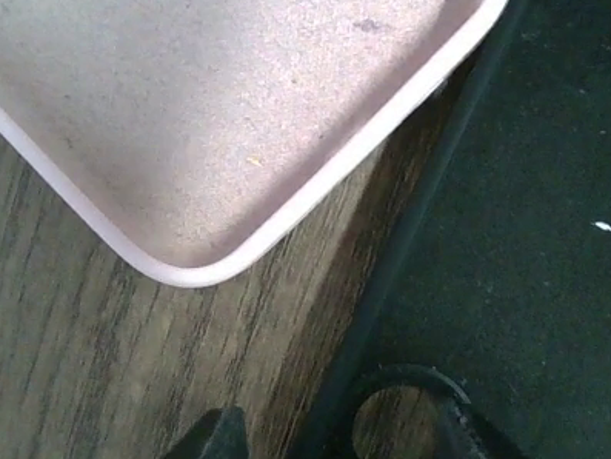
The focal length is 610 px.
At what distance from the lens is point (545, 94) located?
0.09m

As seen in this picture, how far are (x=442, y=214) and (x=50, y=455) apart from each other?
0.08 m

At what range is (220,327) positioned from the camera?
103 millimetres

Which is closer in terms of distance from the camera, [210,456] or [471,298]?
[210,456]

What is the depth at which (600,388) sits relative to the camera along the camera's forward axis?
0.308 feet

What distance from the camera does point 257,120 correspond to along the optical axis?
0.323ft

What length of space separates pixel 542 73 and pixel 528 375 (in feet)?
0.16

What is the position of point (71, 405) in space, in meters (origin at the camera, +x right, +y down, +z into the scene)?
(-0.040, 0.030, 0.106)

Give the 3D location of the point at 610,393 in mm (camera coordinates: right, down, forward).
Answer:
(49, 26, 94)

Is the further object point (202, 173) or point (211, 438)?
point (202, 173)

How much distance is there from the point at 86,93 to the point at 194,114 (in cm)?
1.9

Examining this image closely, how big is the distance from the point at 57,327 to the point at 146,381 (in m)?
0.02

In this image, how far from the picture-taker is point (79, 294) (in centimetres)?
10.5

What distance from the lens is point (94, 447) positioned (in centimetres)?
10.6

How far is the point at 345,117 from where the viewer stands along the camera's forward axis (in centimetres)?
9.6

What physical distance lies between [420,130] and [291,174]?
23mm

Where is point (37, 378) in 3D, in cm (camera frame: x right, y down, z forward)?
(-4.6, 2.6, 10.7)

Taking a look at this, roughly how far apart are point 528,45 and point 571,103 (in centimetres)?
1.1

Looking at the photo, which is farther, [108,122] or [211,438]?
[108,122]

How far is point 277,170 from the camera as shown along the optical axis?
0.321ft

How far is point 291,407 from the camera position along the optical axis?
0.10 metres
